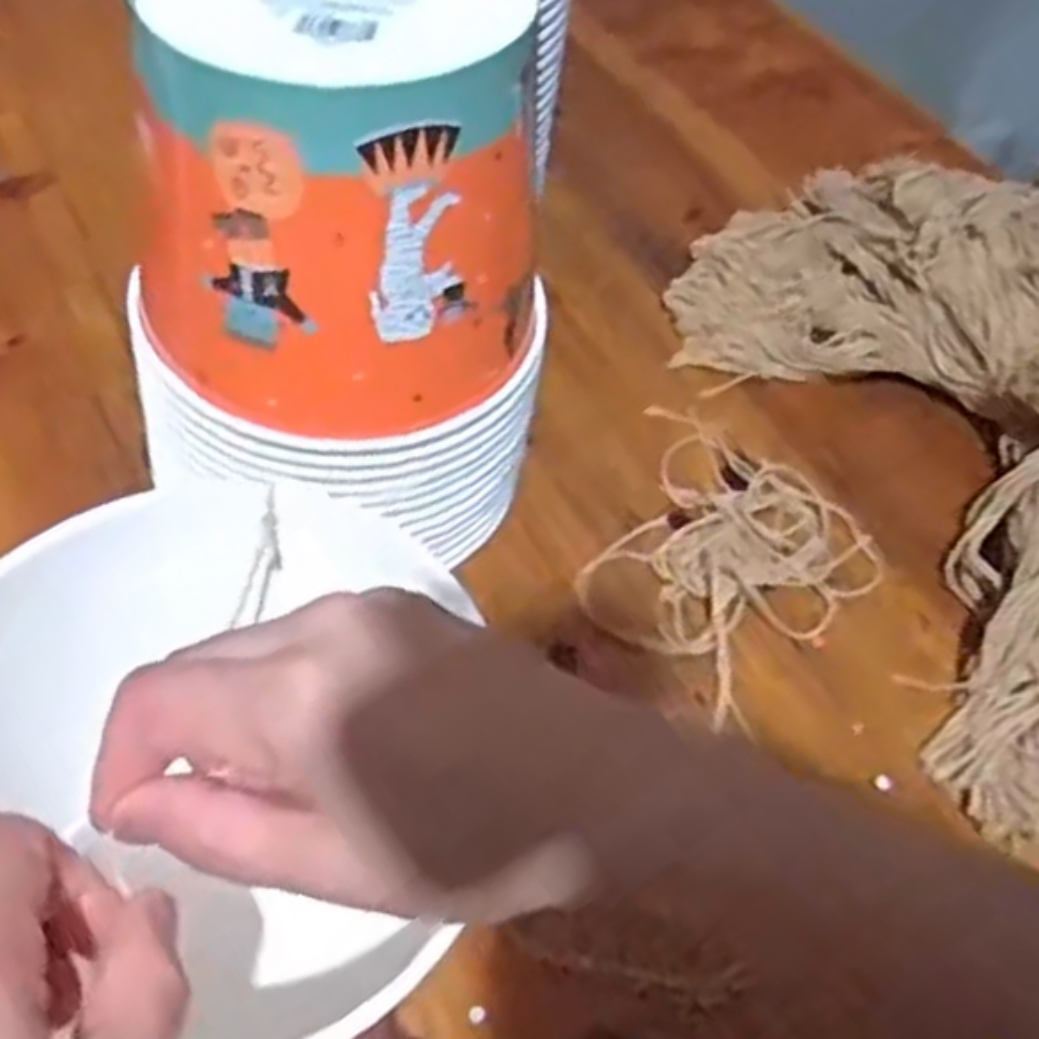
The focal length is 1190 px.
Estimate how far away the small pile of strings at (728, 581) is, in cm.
51.9
